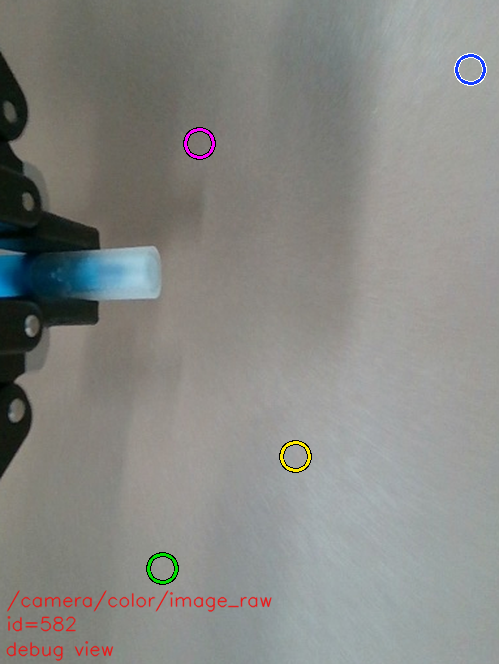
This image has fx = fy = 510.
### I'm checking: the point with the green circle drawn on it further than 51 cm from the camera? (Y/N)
N

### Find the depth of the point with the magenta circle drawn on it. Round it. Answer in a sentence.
The range from the camera to the point with the magenta circle drawn on it is 20 cm.

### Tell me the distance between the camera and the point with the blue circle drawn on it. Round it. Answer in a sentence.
The distance from the camera to the point with the blue circle drawn on it comes out to 18 cm.

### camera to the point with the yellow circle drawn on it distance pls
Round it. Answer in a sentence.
The point with the yellow circle drawn on it appears at a camera distance of 20 cm.

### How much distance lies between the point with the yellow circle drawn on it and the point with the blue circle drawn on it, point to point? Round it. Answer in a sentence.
The estimated distance from the point with the blue circle drawn on it to the point with the yellow circle drawn on it is 16 cm.

